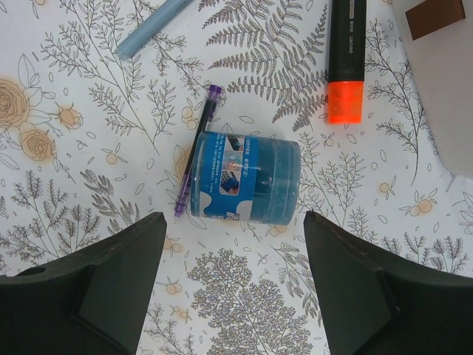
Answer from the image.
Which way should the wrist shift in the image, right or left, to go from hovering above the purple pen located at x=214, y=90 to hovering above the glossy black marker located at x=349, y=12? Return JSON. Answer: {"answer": "right"}
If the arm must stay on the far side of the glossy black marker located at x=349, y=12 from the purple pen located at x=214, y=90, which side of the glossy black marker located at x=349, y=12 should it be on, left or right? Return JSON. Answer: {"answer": "right"}
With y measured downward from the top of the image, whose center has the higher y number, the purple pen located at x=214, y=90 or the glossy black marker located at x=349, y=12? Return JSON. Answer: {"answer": "the purple pen"}
